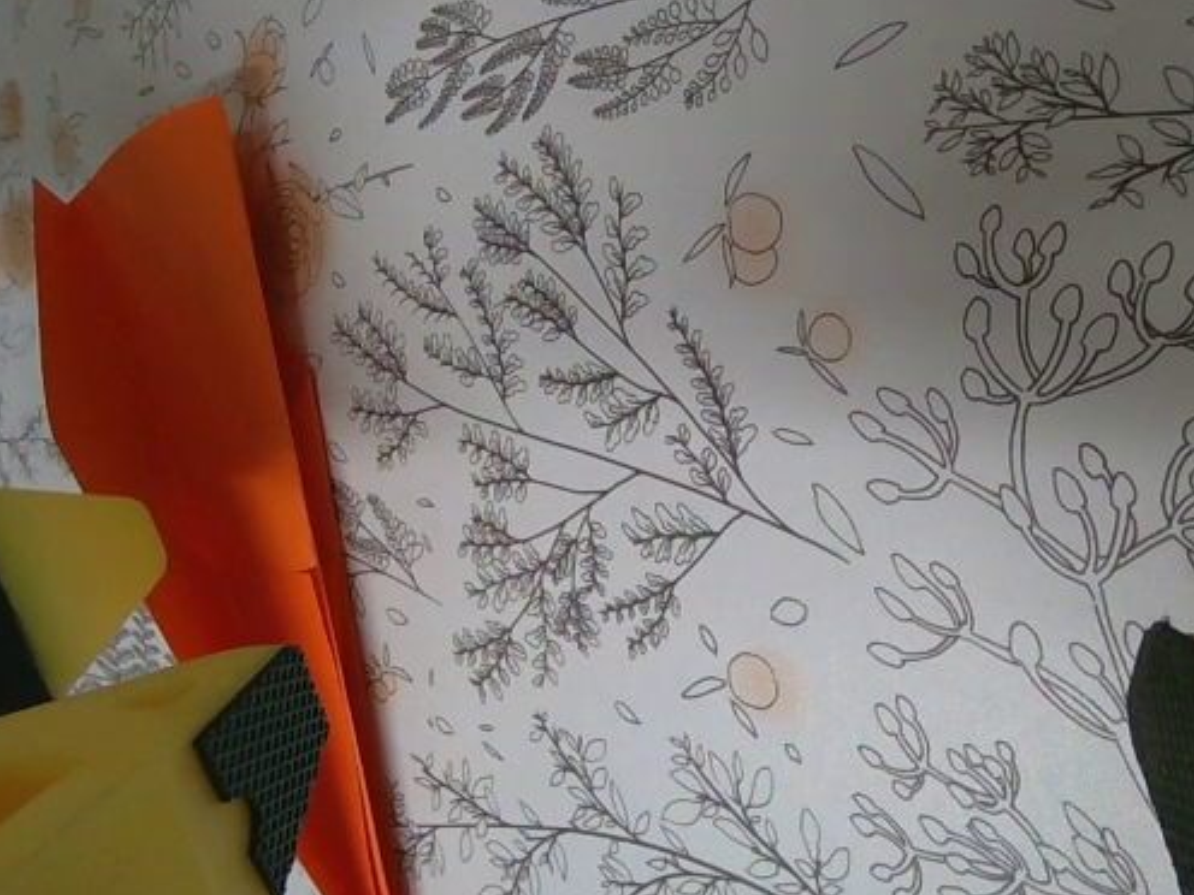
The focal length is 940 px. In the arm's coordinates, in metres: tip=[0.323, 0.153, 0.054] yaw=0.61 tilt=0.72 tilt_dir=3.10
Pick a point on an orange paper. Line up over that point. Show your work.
Orange paper: at (179, 412)
Where the gripper would land: (907, 577)
Error right in the picture ≈ -0.173 m
Error up in the picture ≈ 0.015 m
Picture right, in the arm's axes = (cos(yaw), sin(yaw)) = (cos(0.61), sin(0.61)) = (0.820, 0.573)
Picture up, in the arm's axes = (-sin(yaw), cos(yaw)) = (-0.573, 0.820)
Move = error right × picture right + error up × picture up = -0.173 × (0.820, 0.573) + 0.015 × (-0.573, 0.820) = (-0.150, -0.087) m
Goal = tip + move = (0.323, 0.153) + (-0.150, -0.087) = (0.173, 0.066) m
Distance to move = √((-0.150)² + (-0.087)²) = 0.173 m
Lined up before the move (within 0.02 m)? 0.173 ≥ 0.02, so no
